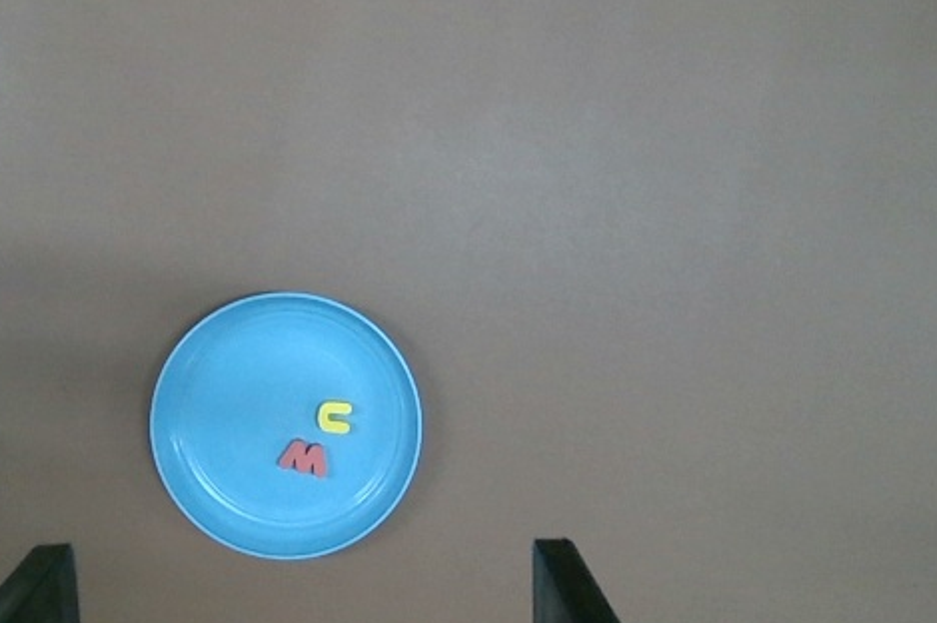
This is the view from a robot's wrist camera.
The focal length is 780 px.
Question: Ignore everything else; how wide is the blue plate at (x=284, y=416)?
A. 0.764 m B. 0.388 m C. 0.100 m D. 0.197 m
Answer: D.

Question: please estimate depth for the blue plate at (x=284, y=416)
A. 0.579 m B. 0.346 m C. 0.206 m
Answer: A.

